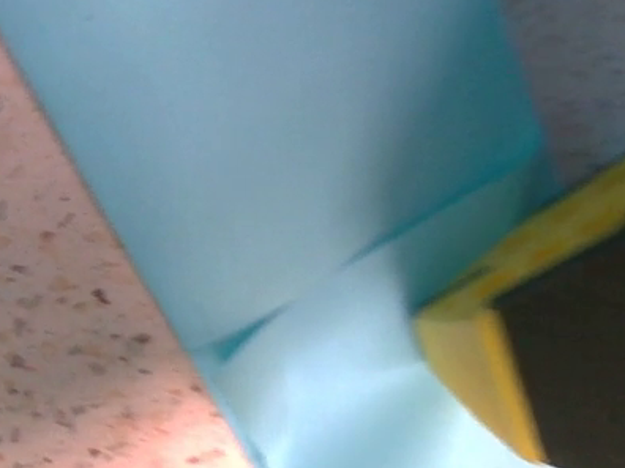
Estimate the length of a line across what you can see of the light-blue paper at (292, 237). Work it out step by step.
Physical size ≈ 9.8 cm
Endpoints: (164, 312), (528, 100)
Apparent size = √((528 − 164)² + (312 − 100)²) = 421 px
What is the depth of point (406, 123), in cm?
13.8
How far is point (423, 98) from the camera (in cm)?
13.8
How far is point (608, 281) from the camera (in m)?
0.09
